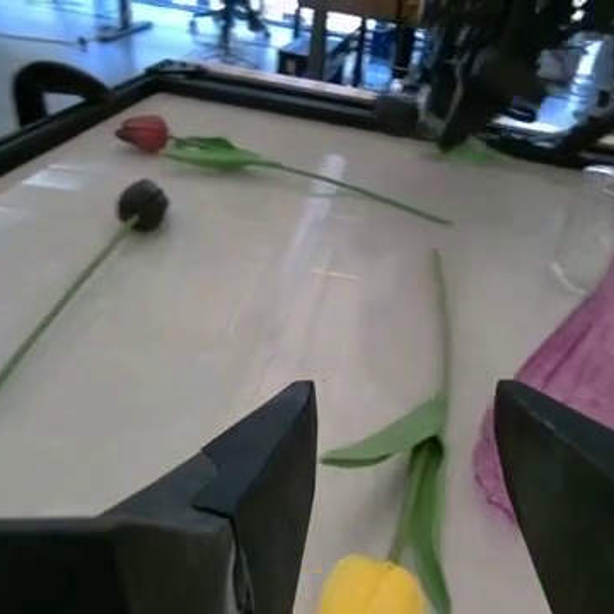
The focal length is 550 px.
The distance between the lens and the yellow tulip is 7.6 inches.
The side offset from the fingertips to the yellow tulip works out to 0.1 inches left.
